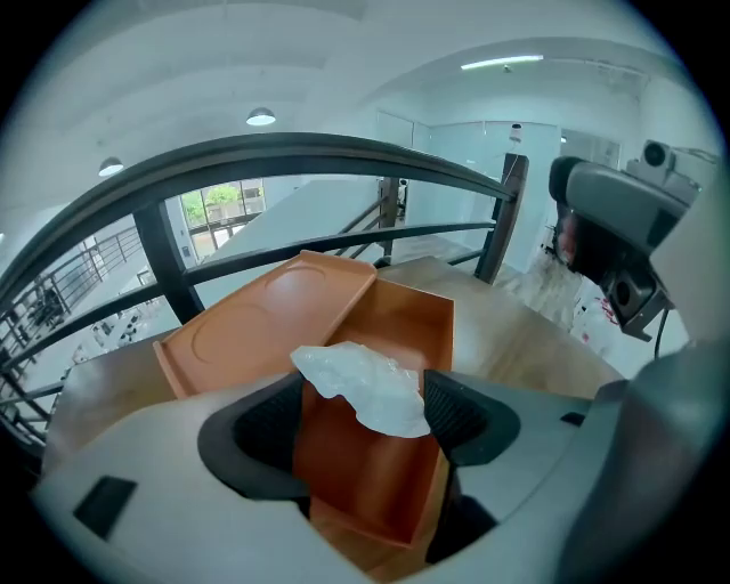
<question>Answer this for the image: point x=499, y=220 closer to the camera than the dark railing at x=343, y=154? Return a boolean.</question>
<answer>false</answer>
